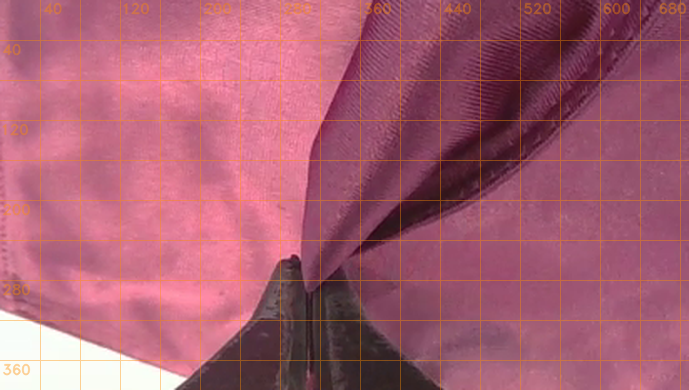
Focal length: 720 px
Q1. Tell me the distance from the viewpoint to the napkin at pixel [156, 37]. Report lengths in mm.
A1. 166 millimeters.

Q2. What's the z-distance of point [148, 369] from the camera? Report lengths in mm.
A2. 246 millimeters.

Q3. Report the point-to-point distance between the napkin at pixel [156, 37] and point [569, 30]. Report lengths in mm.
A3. 92 millimeters.

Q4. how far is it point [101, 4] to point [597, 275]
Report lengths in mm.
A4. 129 millimeters.

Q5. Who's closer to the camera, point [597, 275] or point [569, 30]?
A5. Point [569, 30].

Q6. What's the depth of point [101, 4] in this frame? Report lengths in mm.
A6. 165 millimeters.

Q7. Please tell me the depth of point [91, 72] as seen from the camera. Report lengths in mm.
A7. 177 millimeters.

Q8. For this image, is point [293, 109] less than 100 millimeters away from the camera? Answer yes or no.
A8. No.

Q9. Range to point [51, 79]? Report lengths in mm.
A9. 182 millimeters.

